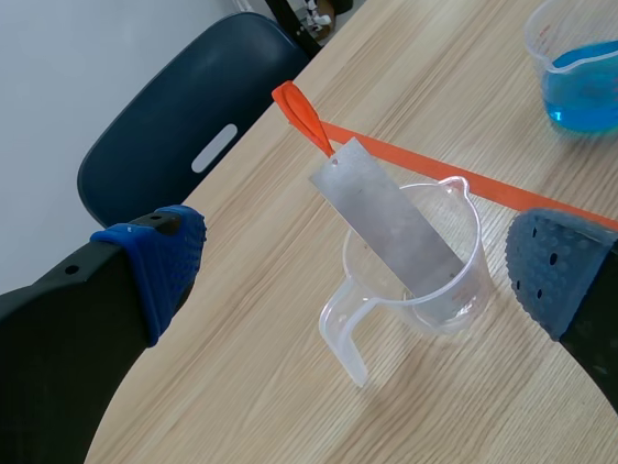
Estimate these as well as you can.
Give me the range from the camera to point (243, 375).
39.4 centimeters
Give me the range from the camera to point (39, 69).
101.6 centimeters
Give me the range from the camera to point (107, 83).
117.5 centimeters
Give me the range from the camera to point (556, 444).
25.3 centimeters
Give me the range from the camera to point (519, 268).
11.2 centimeters
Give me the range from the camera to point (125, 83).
123.2 centimeters
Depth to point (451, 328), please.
31.0 centimeters
